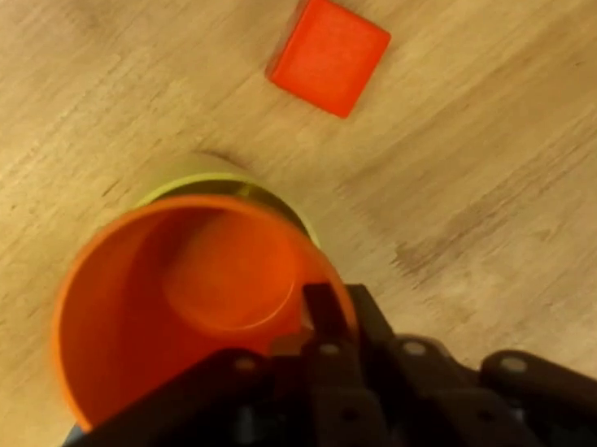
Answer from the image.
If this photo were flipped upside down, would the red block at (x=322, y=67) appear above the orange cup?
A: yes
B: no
B
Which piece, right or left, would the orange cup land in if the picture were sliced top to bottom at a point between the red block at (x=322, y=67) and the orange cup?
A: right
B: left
B
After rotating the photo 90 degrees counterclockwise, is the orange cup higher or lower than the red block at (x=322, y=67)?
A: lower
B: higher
A
